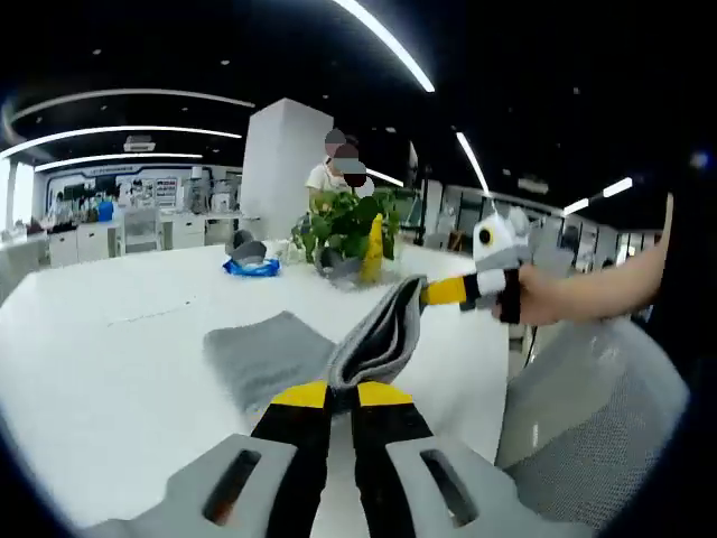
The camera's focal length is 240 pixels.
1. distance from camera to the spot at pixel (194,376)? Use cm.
24.0 centimeters.
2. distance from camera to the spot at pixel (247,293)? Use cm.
53.8 centimeters.
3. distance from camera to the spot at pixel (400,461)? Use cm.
4.6 centimeters.
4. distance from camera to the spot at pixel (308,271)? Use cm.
79.0 centimeters.
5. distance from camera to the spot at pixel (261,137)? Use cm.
322.0 centimeters.
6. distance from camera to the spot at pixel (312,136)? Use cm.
331.5 centimeters.
